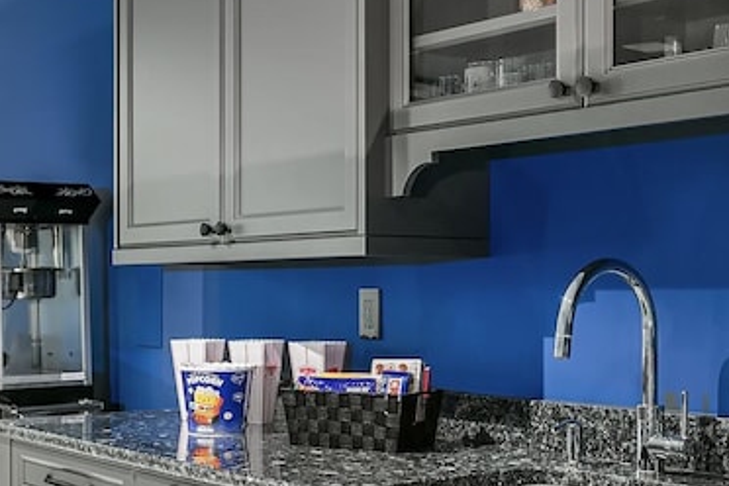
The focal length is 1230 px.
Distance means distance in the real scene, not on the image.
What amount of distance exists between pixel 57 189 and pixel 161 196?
0.94m

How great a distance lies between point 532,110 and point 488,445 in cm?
83

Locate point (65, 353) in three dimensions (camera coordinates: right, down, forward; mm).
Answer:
(-998, 369, 4086)

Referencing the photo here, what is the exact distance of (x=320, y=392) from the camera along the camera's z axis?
2682mm

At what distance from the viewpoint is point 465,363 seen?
286 cm

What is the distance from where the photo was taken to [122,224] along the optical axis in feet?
11.1

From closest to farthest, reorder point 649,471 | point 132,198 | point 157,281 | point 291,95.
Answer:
point 649,471
point 291,95
point 132,198
point 157,281

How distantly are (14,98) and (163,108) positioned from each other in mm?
1741

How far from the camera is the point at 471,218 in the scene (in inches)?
109

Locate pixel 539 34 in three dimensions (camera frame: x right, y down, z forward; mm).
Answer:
(319, -379, 2274)

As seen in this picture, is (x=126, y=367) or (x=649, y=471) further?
(x=126, y=367)

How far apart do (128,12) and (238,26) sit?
0.51 m

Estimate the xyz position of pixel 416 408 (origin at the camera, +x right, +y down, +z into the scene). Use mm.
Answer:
(109, 348, 2586)

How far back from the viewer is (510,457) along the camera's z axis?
8.26 feet

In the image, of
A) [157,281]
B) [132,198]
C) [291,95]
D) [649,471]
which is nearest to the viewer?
[649,471]

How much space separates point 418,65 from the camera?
2553mm

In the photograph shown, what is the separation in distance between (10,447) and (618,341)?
1.63 m

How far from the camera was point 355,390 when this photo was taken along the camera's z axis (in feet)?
8.69

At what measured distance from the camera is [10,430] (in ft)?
10.5

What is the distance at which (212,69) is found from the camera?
3017 millimetres

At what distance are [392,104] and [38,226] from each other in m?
1.84

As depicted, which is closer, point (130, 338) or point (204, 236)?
point (204, 236)

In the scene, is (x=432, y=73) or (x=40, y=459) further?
(x=40, y=459)
